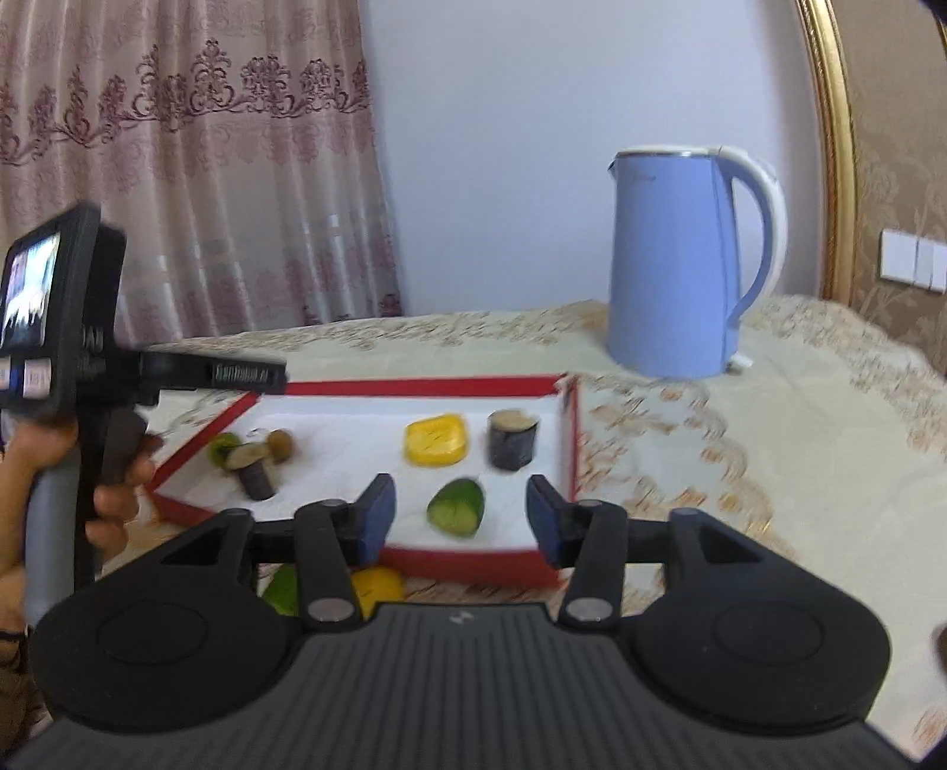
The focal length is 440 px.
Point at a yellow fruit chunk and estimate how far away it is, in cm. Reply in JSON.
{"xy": [435, 439], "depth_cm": 32.2}
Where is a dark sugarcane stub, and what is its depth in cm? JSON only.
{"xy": [511, 437], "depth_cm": 29.6}
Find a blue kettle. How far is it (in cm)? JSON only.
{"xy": [675, 305], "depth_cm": 38.7}
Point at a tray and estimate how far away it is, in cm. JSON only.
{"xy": [347, 429], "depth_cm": 38.7}
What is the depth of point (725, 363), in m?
0.40
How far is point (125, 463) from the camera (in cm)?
17.5
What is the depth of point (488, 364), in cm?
49.0
